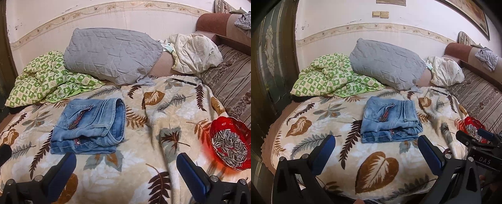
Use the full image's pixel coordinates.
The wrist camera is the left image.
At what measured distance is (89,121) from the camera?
1.165 feet

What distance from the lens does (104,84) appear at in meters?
0.698

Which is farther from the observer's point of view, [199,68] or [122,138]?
[199,68]

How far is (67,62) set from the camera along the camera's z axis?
682 millimetres

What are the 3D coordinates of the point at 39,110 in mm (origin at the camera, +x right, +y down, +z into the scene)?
(-469, 31, 535)

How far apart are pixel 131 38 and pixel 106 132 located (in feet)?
1.909

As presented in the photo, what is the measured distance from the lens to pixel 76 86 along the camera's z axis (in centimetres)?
65.6

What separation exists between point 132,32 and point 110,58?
0.233m

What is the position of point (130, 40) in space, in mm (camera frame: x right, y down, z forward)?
(28, -362, 643)

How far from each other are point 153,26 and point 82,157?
103.2 centimetres

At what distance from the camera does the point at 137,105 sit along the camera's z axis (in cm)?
49.2

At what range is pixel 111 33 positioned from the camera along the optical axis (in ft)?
2.192

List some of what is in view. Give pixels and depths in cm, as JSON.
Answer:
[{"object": "dark pen", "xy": [184, 81], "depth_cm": 65.1}]

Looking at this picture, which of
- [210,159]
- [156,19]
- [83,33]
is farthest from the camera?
[156,19]

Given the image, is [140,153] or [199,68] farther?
[199,68]

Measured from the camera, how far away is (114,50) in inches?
24.93

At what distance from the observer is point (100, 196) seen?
0.206m

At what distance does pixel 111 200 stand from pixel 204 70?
2.658ft
